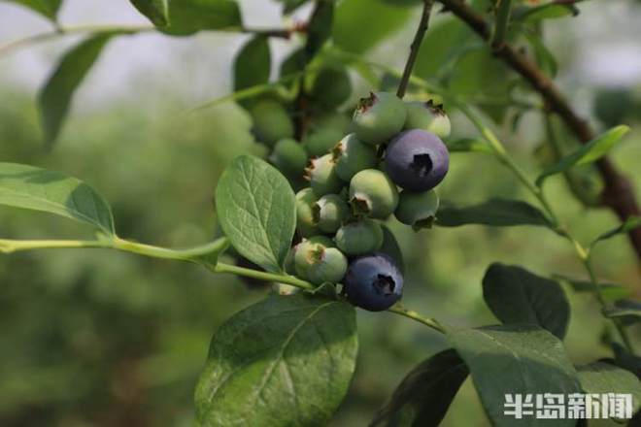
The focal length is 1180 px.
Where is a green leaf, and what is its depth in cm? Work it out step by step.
Location: (256, 211)
Endpoints: (240, 156), (275, 271)
Size in the image = √((275 − 240)² + (271 − 156)²) = 120 px
Actual size ≈ 3.0 cm
Depth = focal length × actual size ÷ size in the image = 1180 × 3.0 ÷ 120 = 29.5 cm
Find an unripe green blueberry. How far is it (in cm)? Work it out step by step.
Location: (379, 117)
Endpoints: (357, 136), (400, 100)
Size in the image = √((400 − 357)² + (136 − 100)²) = 56 px
Actual size ≈ 1.4 cm
Depth = focal length × actual size ÷ size in the image = 1180 × 1.4 ÷ 56 = 29.5 cm
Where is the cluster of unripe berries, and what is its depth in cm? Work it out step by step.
Location: (365, 195)
Endpoints: (324, 282), (404, 102)
Size in the image = √((404 − 324)² + (282 − 102)²) = 197 px
Actual size ≈ 4.9 cm
Depth = focal length × actual size ÷ size in the image = 1180 × 4.9 ÷ 197 = 29.4 cm
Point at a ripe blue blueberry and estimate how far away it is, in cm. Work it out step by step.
Location: (417, 160)
Endpoints: (386, 156), (449, 164)
Size in the image = √((449 − 386)² + (164 − 156)²) = 64 px
Actual size ≈ 1.6 cm
Depth = focal length × actual size ÷ size in the image = 1180 × 1.6 ÷ 64 = 29.5 cm
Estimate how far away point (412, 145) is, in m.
0.289
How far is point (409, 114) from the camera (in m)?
0.300
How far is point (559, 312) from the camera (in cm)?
35.3
